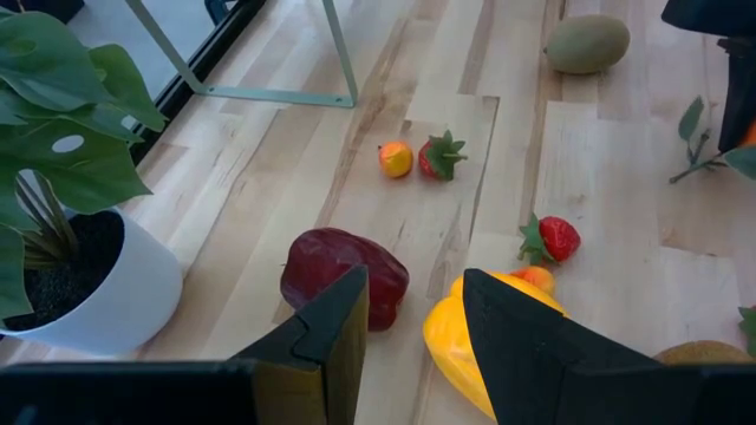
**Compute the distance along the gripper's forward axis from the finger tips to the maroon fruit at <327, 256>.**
12.2 cm more.

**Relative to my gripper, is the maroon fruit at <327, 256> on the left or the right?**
My answer: left.

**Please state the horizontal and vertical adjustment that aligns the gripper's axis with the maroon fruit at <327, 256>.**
It's 4.4 cm left and 5.1 cm down.

